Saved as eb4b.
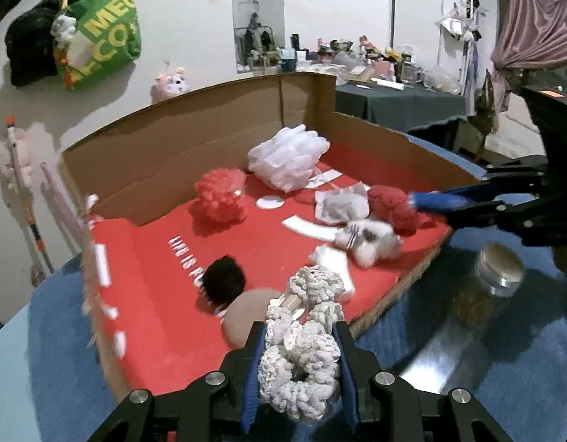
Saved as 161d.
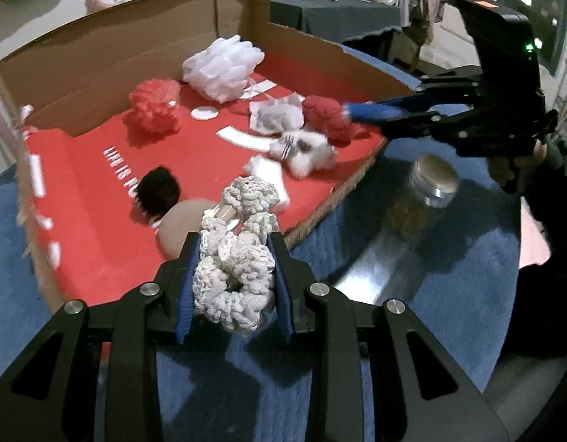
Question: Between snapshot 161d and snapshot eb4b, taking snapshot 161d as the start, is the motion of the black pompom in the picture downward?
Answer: yes

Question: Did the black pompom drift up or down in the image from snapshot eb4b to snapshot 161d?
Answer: up

